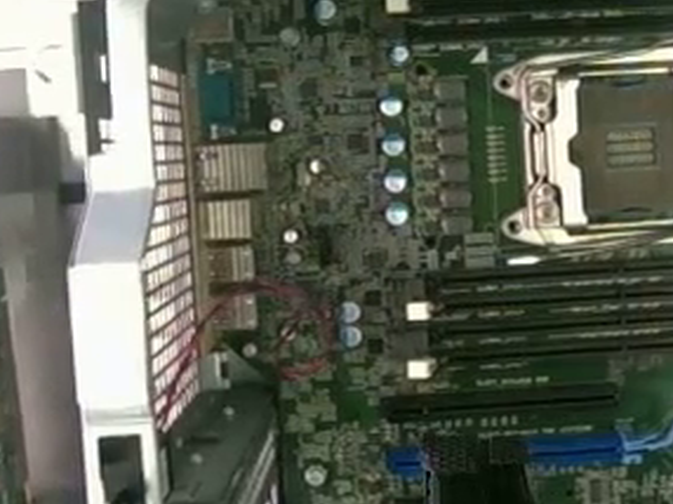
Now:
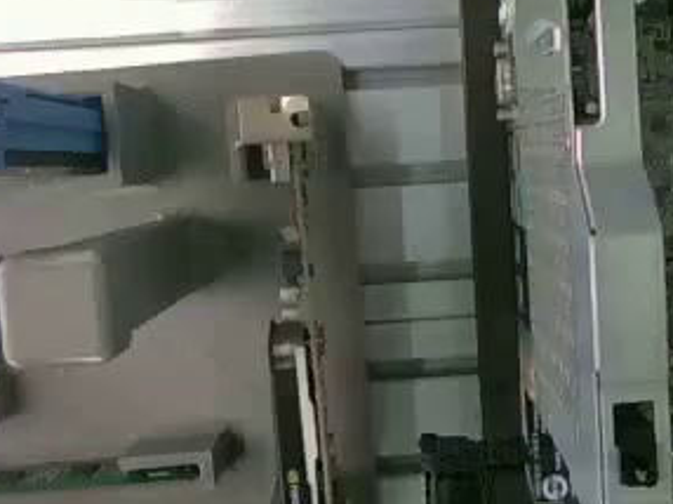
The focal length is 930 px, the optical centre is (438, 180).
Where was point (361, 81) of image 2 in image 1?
hidden
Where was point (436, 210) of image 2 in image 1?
hidden
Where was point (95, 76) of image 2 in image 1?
out of view
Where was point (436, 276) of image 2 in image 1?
hidden
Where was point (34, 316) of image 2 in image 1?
out of view
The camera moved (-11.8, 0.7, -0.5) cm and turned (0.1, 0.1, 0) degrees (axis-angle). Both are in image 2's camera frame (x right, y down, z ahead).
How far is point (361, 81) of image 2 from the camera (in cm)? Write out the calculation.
In image 1: hidden, so can't triangulate
Depth ≈ 37.9 cm
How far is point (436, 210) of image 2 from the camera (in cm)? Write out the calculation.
In image 1: hidden, so can't triangulate
Depth ≈ 38.0 cm
